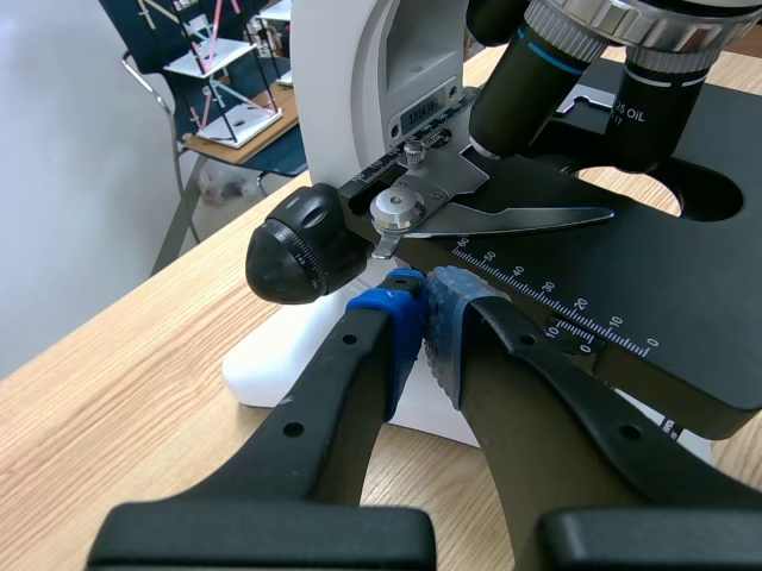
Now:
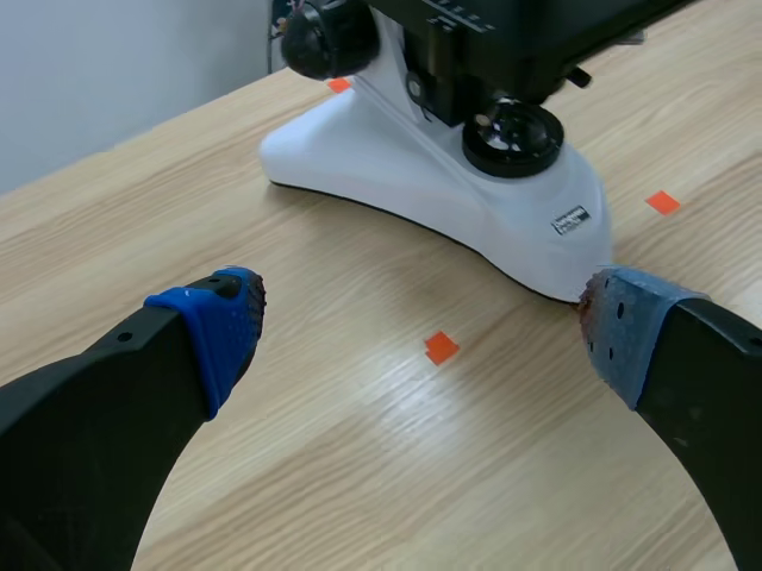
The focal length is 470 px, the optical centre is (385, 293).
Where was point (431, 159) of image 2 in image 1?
hidden
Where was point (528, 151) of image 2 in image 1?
hidden
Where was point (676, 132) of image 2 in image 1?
hidden
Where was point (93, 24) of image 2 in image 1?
out of view
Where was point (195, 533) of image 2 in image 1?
out of view
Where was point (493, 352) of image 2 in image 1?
out of view
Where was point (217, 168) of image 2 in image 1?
[163, 386]
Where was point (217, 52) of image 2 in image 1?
[116, 176]
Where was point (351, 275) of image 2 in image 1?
hidden
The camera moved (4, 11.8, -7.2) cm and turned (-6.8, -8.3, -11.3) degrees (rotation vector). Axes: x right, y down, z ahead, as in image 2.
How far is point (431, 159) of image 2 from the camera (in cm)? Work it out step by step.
In image 1: hidden, so can't triangulate
Depth by eye ≈ 32.3 cm
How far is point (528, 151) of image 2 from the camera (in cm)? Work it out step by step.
In image 1: hidden, so can't triangulate
Depth by eye ≈ 28.5 cm
